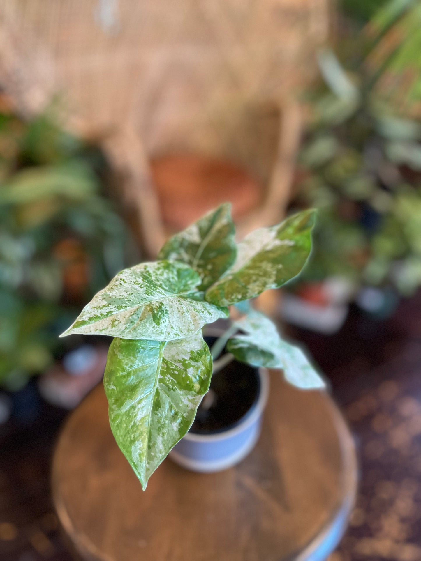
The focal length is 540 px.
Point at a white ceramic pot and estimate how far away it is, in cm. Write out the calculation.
Location: (223, 440)
Edges: (187, 468), (268, 390)
Apparent span = √((268 - 187)² + (468 - 390)²) = 112 px
Actual span ≈ 15.1 cm
Distance = focal length × actual span / apparent span = 540 × 15.1 / 112 = 72.8 cm
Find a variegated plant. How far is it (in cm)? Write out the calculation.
Location: (178, 318)
Edges: (111, 426), (304, 211)
Apparent span = √((304 - 111)² + (426 - 211)²) = 289 px
Actual span ≈ 29.2 cm
Distance = focal length × actual span / apparent span = 540 × 29.2 / 289 = 54.6 cm
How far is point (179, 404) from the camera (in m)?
0.528
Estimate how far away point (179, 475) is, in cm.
79.1
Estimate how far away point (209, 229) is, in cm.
66.1
